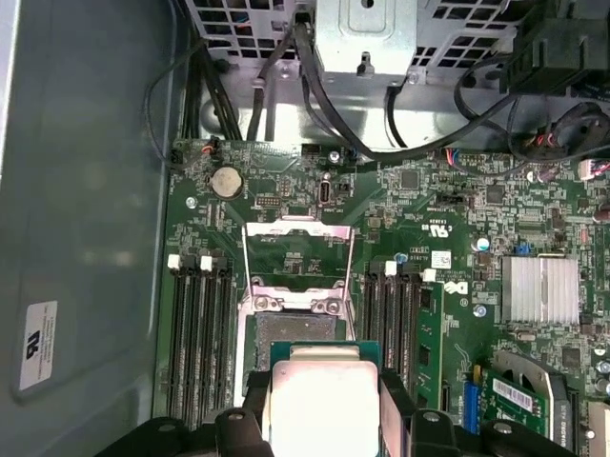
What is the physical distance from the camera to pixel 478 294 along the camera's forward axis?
0.817ft

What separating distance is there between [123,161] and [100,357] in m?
0.099

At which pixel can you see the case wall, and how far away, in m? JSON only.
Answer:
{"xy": [95, 191], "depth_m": 0.171}

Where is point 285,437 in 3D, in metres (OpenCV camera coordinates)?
(-0.007, 0.080, 0.146)

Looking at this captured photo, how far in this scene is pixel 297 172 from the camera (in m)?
0.256

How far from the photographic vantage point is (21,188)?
11.6 centimetres

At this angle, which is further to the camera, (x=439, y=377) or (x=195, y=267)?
(x=195, y=267)

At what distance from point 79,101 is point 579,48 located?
0.234 meters

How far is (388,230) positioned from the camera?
0.253 metres

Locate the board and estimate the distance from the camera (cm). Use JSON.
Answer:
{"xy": [457, 219], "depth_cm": 25.3}

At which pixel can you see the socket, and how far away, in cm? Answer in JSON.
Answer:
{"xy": [292, 331], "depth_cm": 24.4}

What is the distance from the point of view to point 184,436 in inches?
3.98

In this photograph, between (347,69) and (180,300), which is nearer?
(347,69)

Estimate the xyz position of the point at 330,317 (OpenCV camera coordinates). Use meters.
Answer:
(0.018, 0.055, 0.244)

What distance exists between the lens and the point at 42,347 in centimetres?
14.1

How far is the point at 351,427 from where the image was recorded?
5.75 inches

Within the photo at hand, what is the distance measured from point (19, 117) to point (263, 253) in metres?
0.159

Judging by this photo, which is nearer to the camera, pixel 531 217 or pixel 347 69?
pixel 347 69

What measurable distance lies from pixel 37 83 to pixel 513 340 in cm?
28.2

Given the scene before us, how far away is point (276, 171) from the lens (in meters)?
0.256
